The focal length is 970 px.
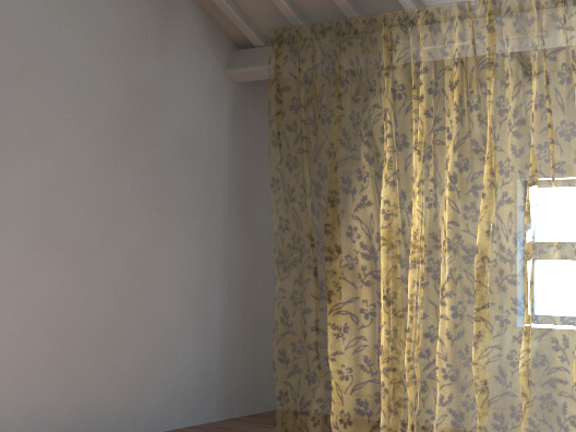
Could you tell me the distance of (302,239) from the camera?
48.5 ft

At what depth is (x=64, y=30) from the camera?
5.65m

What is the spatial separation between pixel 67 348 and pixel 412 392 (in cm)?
1589

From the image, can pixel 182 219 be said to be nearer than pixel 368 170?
Yes

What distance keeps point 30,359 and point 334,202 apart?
2180 cm

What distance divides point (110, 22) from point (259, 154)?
1565 mm

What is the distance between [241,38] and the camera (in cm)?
676

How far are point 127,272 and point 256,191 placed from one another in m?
1.32

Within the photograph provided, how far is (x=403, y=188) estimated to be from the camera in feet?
51.1

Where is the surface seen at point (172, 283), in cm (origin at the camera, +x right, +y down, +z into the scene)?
(-72, 42, 632)

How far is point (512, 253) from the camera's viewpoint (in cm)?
1394

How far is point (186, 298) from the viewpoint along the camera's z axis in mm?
6414

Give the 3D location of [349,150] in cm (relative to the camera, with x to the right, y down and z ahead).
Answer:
(104, -111, 1629)

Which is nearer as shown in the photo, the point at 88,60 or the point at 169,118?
the point at 88,60

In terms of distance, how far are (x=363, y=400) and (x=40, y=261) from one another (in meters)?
10.7

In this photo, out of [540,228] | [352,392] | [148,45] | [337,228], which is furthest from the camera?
[337,228]

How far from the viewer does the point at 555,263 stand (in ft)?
39.3

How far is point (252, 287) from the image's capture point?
6.94m

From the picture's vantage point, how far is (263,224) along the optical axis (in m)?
7.04

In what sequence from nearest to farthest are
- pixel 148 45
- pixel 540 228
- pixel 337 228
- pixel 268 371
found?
pixel 148 45
pixel 268 371
pixel 540 228
pixel 337 228

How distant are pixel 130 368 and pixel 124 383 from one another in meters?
0.09

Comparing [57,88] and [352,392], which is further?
[352,392]

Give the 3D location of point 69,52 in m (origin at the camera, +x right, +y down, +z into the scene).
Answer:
(-1.25, -0.94, 5.67)
